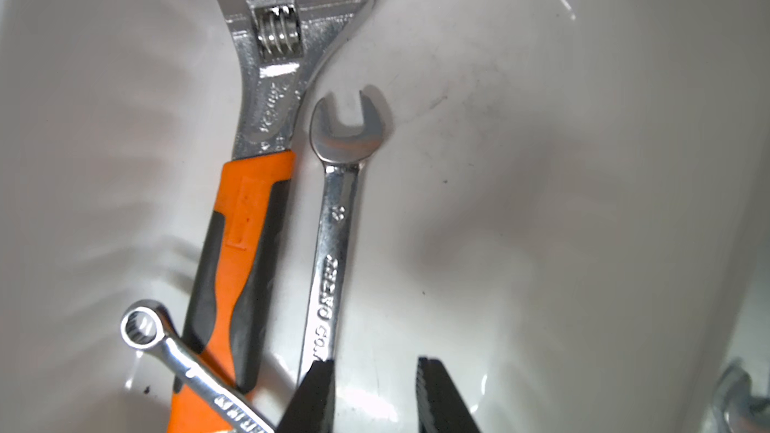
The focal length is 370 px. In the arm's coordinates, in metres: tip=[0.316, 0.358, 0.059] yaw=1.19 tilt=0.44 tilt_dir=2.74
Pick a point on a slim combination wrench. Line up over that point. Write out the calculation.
Slim combination wrench: at (331, 252)
Spot straight below the gripper: (371, 311)
Error right in the image ≈ -0.014 m
Error up in the image ≈ 0.022 m
Image right, in the arm's axes = (cos(yaw), sin(yaw)) = (cos(1.19), sin(1.19)) = (0.372, 0.928)
Image up, in the arm's axes = (-sin(yaw), cos(yaw)) = (-0.928, 0.372)
Move = error right × image right + error up × image up = -0.014 × (0.372, 0.928) + 0.022 × (-0.928, 0.372) = (-0.026, -0.005) m
Target = tip + move = (0.316, 0.358) + (-0.026, -0.005) = (0.290, 0.353) m
Length of the move = √((-0.026)² + (-0.005)²) = 0.026 m
Lined up already (within 0.02 m)? 0.026 ≥ 0.02, so no
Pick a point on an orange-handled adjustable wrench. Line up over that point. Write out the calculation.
Orange-handled adjustable wrench: at (267, 115)
Spot straight below the gripper: (371, 311)
Error right in the image ≈ -0.037 m
Error up in the image ≈ 0.067 m
Image right, in the arm's axes = (cos(yaw), sin(yaw)) = (cos(1.19), sin(1.19)) = (0.372, 0.928)
Image up, in the arm's axes = (-sin(yaw), cos(yaw)) = (-0.928, 0.372)
Move = error right × image right + error up × image up = -0.037 × (0.372, 0.928) + 0.067 × (-0.928, 0.372) = (-0.076, -0.009) m
Target = tip + move = (0.316, 0.358) + (-0.076, -0.009) = (0.240, 0.349) m
Length of the move = √((-0.076)² + (-0.009)²) = 0.077 m
Lined up already (within 0.02 m)? 0.077 ≥ 0.02, so no
